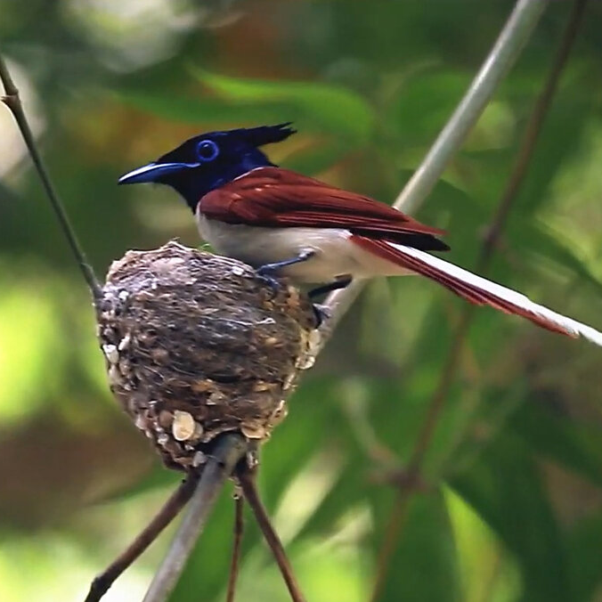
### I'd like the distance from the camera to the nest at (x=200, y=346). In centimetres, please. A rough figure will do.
81 cm

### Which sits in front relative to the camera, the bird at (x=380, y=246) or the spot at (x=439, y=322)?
the bird at (x=380, y=246)

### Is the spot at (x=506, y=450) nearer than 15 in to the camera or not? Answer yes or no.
no

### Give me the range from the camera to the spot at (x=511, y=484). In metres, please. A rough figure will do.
0.94 m

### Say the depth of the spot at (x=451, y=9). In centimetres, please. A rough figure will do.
114 cm

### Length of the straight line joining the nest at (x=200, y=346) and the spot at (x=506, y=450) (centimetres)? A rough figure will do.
21 cm

